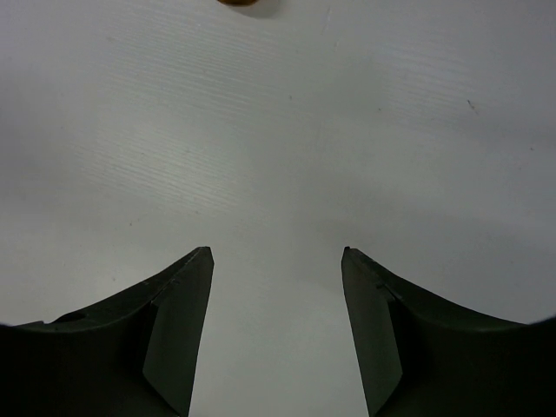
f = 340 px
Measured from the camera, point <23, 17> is 0.229 m away.
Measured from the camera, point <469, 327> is 0.059 m away.
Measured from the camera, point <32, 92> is 0.252 m away.
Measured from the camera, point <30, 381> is 0.048 m away.
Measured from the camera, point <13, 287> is 0.351 m away.
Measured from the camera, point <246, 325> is 0.310 m away.
